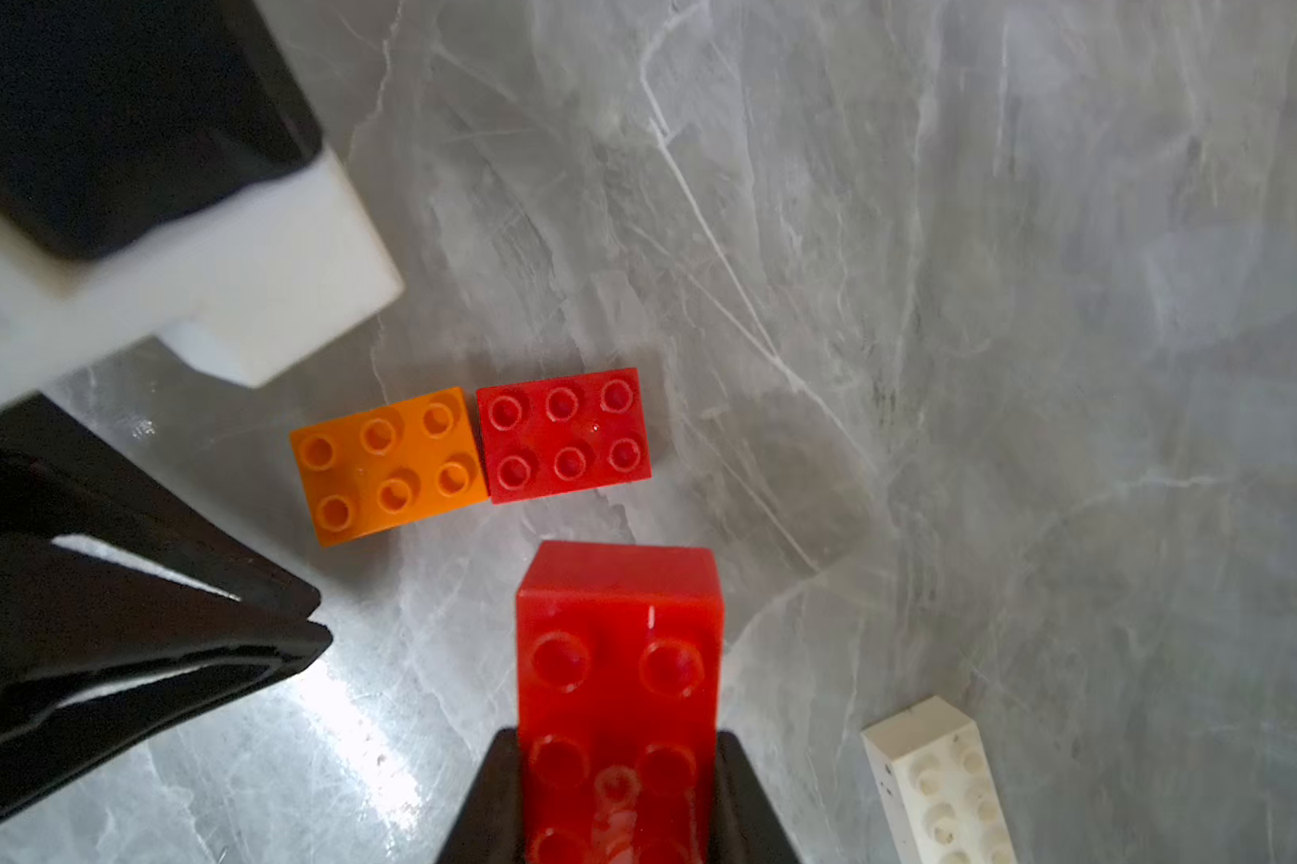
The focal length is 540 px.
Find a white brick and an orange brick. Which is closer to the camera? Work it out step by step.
White brick: pixel (926, 754), depth ≈ 17.6 cm
Orange brick: pixel (393, 462), depth ≈ 15.2 cm
Comparison: 15.2 < 17.6
Answer: orange brick
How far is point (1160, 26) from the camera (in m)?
0.207
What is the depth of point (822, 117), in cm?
18.9
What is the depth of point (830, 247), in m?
0.190
